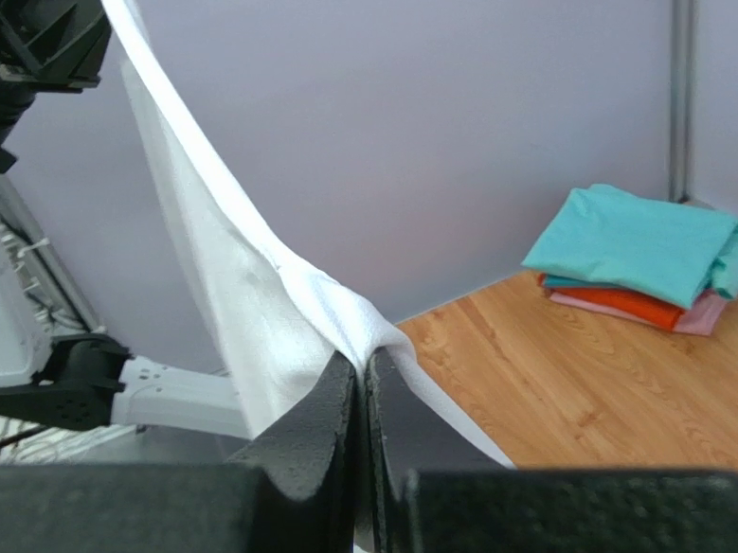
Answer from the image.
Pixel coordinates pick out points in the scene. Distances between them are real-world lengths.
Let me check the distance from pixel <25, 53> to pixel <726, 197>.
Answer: 102.9 cm
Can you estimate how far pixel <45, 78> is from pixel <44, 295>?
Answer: 46.8 cm
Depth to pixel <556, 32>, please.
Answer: 88.3 cm
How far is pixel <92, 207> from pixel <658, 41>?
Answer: 87.7 cm
